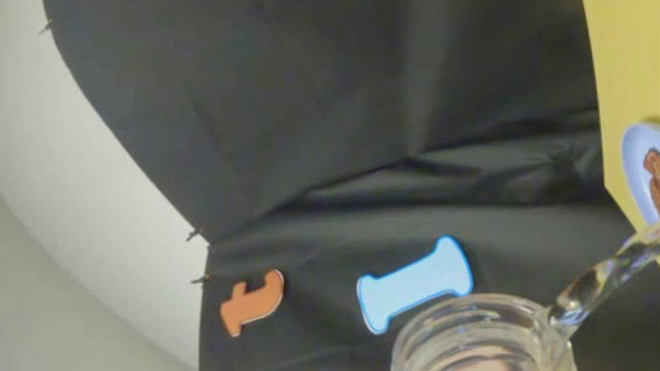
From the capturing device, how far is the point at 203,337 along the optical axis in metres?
1.36

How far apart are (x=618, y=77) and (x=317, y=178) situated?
3.404 feet

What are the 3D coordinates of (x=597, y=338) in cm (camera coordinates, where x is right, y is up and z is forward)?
(43.6, -29.0, 53.7)

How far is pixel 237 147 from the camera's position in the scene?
1.39 meters

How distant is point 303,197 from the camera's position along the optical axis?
4.777ft

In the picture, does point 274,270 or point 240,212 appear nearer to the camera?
point 274,270

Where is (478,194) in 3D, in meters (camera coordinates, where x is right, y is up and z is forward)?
(0.363, -0.023, 0.972)

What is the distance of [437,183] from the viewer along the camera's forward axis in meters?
1.08

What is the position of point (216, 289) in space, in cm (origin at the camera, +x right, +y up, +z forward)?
(-45.7, -40.7, 151.0)

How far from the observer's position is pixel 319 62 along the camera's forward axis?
110.6 centimetres

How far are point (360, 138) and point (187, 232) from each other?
3.436 ft

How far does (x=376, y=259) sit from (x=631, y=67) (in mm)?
772

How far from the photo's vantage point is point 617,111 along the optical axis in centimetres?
49.5

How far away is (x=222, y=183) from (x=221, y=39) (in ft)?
2.05

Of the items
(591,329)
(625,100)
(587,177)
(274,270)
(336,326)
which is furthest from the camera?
(274,270)

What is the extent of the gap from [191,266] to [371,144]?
50.81 inches

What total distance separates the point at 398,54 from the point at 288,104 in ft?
1.19

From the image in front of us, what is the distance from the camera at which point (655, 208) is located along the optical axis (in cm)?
42.8

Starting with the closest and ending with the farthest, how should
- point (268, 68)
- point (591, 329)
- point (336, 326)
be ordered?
point (591, 329), point (336, 326), point (268, 68)

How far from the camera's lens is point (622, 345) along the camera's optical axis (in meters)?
0.50

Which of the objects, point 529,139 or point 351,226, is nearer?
point 529,139

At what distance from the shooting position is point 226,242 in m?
1.67

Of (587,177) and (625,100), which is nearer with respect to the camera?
(625,100)
